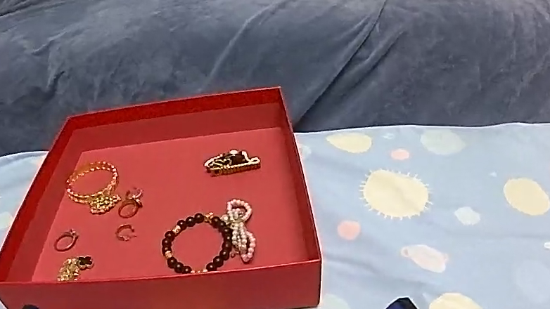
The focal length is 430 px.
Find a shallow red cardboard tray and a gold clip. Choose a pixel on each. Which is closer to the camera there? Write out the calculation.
Shallow red cardboard tray: at (160, 145), depth ≈ 47.8 cm
Gold clip: at (226, 163), depth ≈ 41.9 cm
Depths: 41.9 < 47.8
Answer: gold clip
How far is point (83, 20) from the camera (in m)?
0.94
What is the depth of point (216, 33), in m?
0.82
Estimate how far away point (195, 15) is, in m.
0.84
